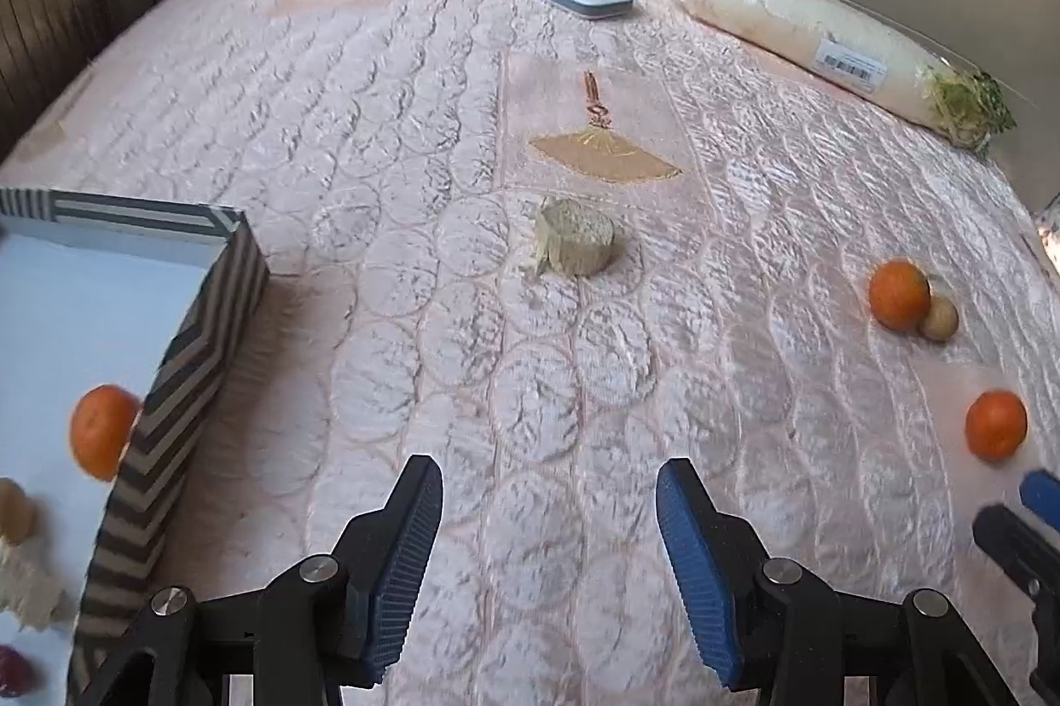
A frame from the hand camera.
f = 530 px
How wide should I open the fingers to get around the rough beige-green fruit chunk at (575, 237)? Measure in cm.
3.0
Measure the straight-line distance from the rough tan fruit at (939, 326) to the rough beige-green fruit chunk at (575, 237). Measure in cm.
18.7
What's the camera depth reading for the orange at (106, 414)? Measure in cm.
12.0
